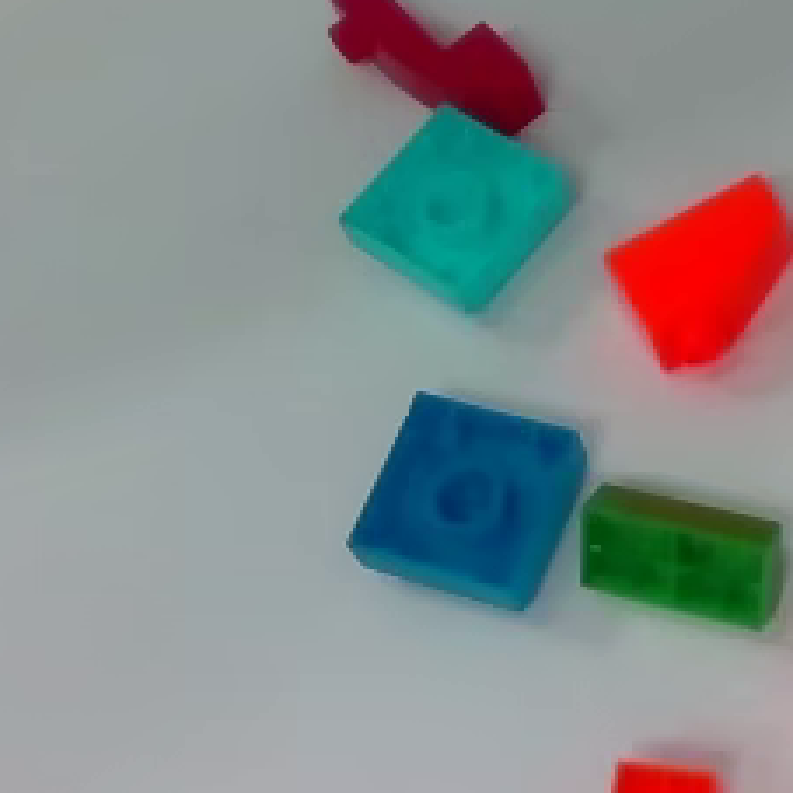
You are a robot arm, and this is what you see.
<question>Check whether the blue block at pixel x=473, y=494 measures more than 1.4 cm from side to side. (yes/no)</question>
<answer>Yes</answer>
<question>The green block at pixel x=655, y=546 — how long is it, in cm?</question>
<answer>3.3</answer>
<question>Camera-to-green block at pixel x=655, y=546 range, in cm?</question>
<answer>34.6</answer>
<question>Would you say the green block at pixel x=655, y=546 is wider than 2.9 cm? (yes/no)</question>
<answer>No</answer>
